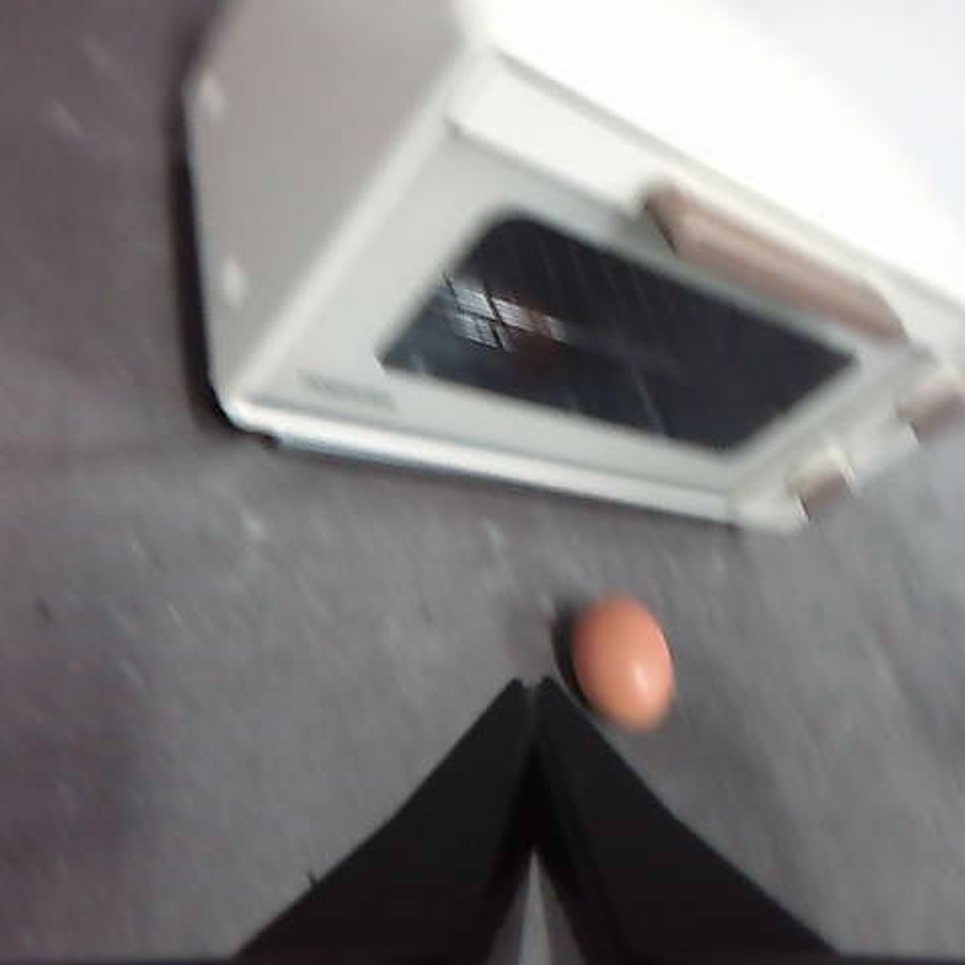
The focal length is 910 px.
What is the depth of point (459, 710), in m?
0.370
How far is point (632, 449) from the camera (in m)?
0.453
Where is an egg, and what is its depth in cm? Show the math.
Location: (624, 668)
Edges: (601, 599), (644, 728)
Size in the image = sqrt((644 - 601)^2 + (728 - 599)^2) = 136 px
Actual size ≈ 6.1 cm
Distance = focal length * actual size / size in the image = 910 * 6.1 / 136 = 40.8 cm
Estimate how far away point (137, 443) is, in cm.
34.9
